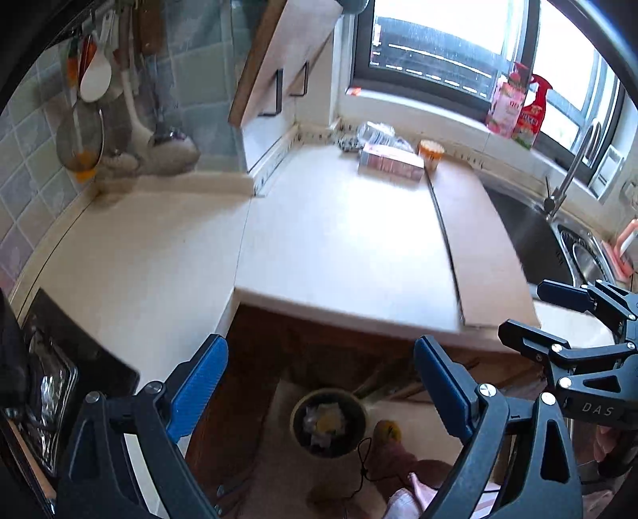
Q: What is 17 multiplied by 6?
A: 17 multiplied by 6 is 102.
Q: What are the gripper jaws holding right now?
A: Nothing, they are empty.
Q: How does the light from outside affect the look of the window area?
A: Bright daylight makes parts of the window look washed out.
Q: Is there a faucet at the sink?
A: Yes, there is.
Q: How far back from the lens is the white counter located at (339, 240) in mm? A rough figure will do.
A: Approximately 356 mm.
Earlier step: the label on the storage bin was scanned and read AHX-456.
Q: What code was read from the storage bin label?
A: AHX-456
